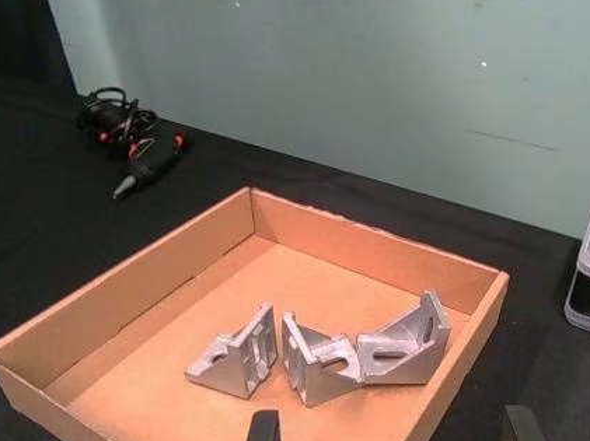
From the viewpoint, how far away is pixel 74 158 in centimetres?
55.7

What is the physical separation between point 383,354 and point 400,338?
0.01 meters

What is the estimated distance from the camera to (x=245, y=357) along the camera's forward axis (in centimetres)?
28.0

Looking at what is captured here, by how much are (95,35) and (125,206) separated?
71.0 centimetres

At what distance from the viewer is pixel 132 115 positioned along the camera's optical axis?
52.7cm

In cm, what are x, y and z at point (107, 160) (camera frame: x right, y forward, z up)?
(-17.9, 55.2, 5.8)

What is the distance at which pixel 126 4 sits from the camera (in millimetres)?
1019

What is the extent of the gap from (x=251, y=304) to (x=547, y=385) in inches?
7.31

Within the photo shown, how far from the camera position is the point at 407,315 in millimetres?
308

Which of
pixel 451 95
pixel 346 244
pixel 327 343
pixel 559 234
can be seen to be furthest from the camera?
pixel 451 95

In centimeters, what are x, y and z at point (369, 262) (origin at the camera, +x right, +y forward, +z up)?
(5.1, 37.5, -2.9)

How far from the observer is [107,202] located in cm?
48.4

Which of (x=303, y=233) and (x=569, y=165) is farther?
(x=569, y=165)

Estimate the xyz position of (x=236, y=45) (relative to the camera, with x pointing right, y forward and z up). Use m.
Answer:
(-0.092, 0.901, 0.280)

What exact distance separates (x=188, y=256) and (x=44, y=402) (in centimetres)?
13.7

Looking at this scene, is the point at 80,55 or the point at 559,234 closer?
the point at 559,234

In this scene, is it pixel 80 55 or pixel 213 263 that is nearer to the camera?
pixel 213 263

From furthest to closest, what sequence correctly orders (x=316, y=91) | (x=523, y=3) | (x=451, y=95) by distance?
(x=316, y=91), (x=451, y=95), (x=523, y=3)

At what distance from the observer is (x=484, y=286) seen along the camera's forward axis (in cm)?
32.9

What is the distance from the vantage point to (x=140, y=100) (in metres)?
1.13

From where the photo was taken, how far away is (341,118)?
32.87 inches

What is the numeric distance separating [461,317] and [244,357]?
5.76 inches
